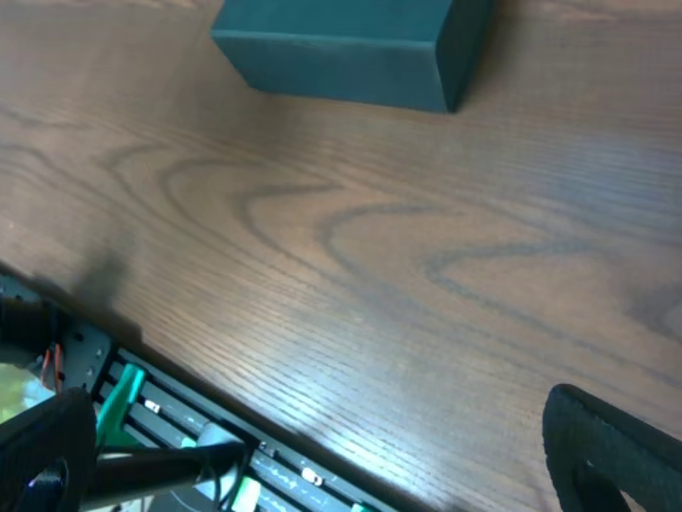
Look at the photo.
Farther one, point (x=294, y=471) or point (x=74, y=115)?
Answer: point (x=74, y=115)
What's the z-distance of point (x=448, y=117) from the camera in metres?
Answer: 0.385
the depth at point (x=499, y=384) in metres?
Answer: 0.316
